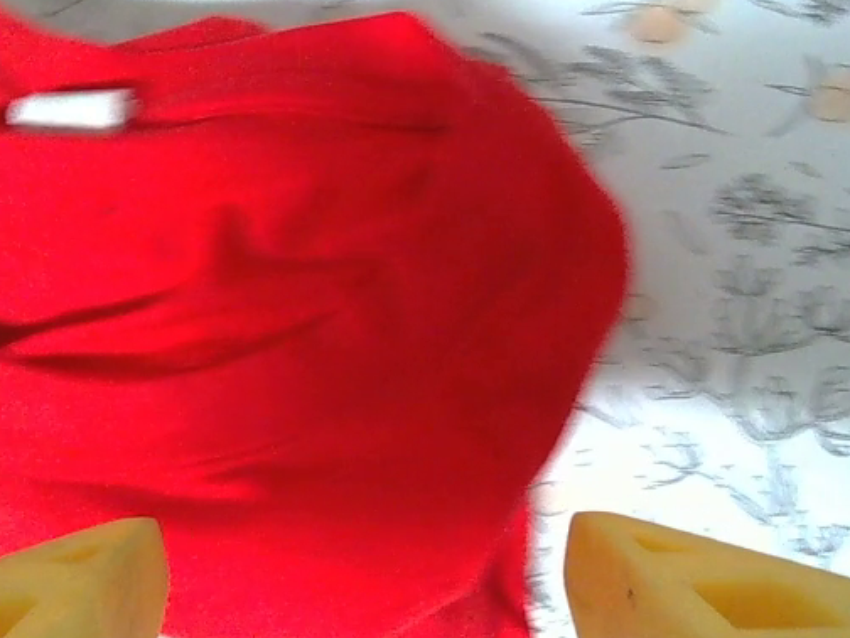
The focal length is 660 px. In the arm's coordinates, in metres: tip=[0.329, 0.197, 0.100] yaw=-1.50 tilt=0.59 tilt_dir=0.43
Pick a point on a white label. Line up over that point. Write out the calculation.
White label: at (69, 108)
Going straight down, the gripper lands at: (415, 487)
Gap right in the image ~ -0.075 m
Gap up in the image ~ 0.085 m
Image right, in the arm's axes = (cos(yaw), sin(yaw)) = (cos(-1.50), sin(-1.50)) = (0.071, -0.997)
Image up, in the arm's axes = (-sin(yaw), cos(yaw)) = (0.997, 0.071)
Move = gap right * image right + gap up * image up = -0.075 * (0.071, -0.997) + 0.085 * (0.997, 0.071) = (0.079, 0.081) m
Target = tip + move = (0.329, 0.197) + (0.079, 0.081) = (0.408, 0.278) m
Distance to move = sqrt(0.079**2 + 0.081**2) = 0.113 m
Lined up already (within 0.02 m)? 0.113 >= 0.02, so no
